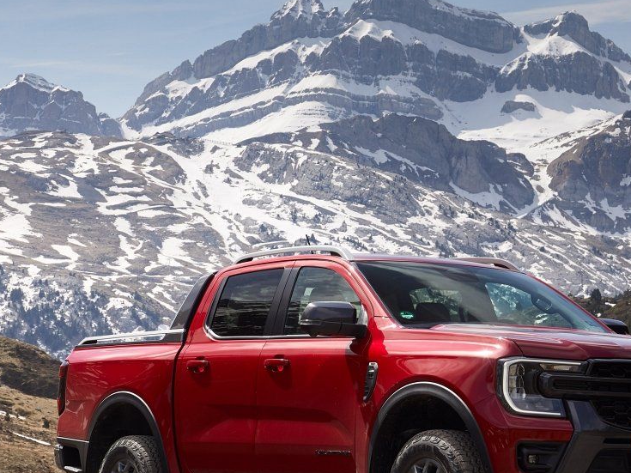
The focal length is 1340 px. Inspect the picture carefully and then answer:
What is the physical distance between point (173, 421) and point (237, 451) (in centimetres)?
91

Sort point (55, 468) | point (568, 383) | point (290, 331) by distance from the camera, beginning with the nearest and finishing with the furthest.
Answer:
point (568, 383)
point (290, 331)
point (55, 468)

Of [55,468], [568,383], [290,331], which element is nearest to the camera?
[568,383]

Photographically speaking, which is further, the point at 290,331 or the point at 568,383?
the point at 290,331

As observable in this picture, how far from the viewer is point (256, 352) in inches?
413

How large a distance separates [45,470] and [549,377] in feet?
171

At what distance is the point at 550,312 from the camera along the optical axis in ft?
33.8

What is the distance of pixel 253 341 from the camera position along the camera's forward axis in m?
10.7

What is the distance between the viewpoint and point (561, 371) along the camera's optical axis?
8.57 metres

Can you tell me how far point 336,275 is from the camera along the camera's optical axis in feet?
34.2

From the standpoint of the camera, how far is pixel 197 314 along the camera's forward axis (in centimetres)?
1157

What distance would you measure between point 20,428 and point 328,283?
65.1 meters

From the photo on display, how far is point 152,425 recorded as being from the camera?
1142cm

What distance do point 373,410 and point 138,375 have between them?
9.92 ft

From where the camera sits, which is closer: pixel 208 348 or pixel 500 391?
pixel 500 391

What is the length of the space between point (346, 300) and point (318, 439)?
1083 mm

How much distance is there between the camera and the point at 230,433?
10625 mm

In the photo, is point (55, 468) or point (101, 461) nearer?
point (101, 461)

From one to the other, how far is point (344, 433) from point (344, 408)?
178 millimetres

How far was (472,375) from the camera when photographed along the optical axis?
868cm

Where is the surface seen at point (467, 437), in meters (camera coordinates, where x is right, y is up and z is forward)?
(0.99, -1.32, 8.74)

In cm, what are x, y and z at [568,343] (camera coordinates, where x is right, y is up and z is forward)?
(166, -71, 872)

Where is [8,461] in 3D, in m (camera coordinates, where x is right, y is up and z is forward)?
(-12.49, -9.17, 55.55)
